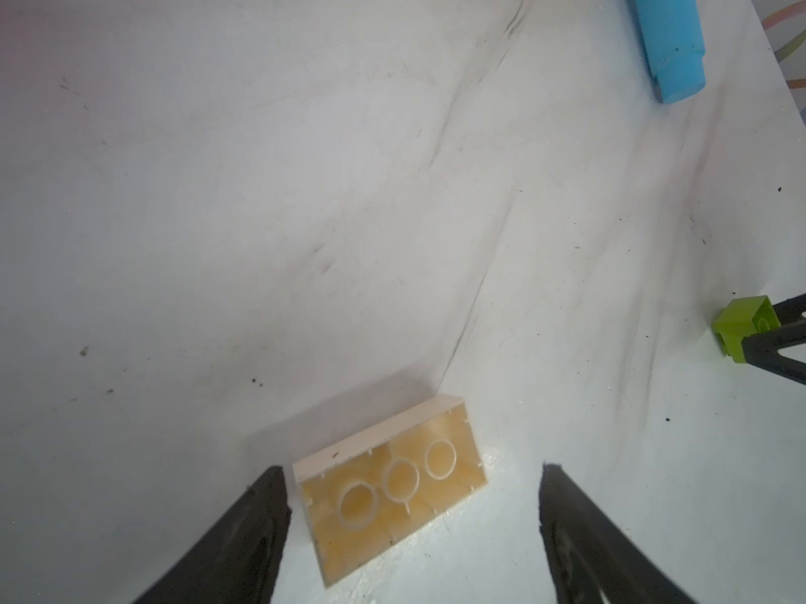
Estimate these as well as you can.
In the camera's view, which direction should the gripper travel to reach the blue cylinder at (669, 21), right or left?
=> Right
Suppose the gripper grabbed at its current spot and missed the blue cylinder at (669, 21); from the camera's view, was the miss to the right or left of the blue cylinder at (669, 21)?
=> Left
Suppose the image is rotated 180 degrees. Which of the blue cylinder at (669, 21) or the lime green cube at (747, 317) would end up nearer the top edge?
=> The lime green cube
